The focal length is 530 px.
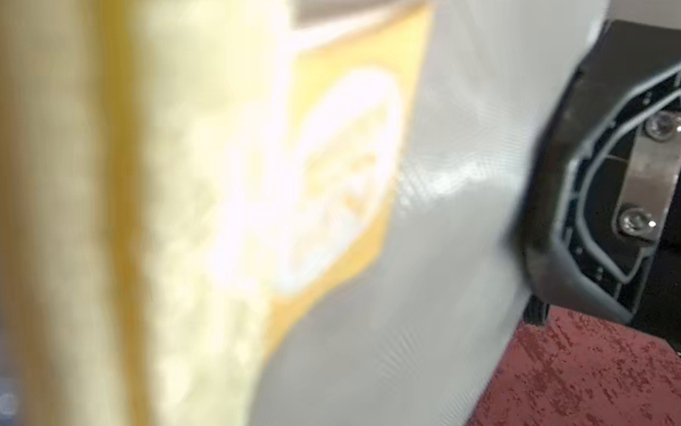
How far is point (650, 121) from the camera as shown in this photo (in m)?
0.129

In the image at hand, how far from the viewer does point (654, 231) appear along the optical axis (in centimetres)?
13.5

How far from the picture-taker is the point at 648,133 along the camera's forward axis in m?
0.130

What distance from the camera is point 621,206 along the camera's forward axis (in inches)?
5.24

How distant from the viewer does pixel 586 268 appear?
0.129m
